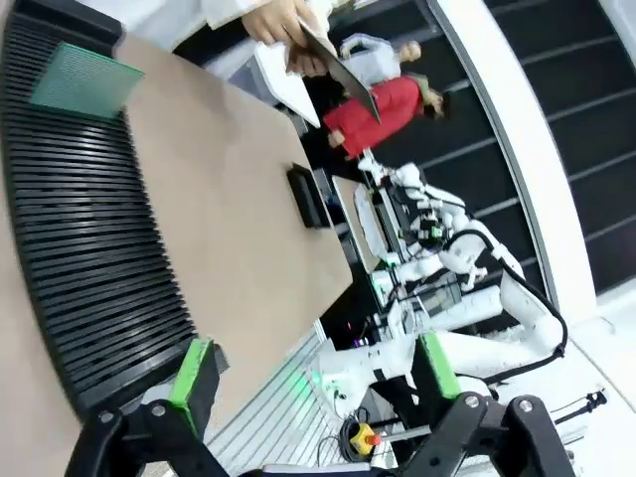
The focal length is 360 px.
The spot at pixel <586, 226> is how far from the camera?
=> 4094 millimeters.
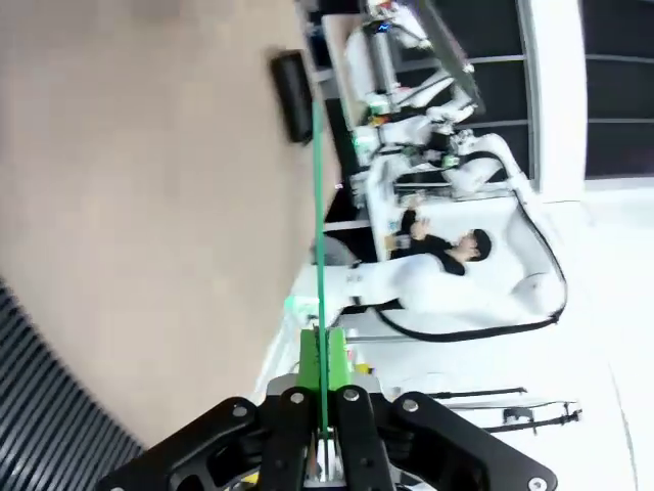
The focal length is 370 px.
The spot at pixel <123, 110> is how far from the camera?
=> 294 millimeters.
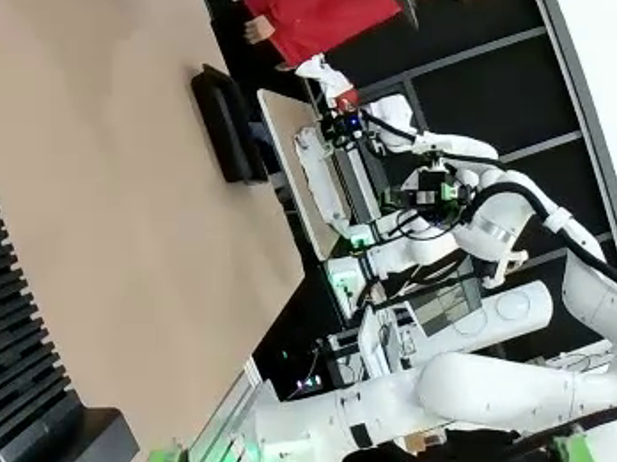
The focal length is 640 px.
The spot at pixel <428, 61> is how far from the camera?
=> 4925 millimeters.
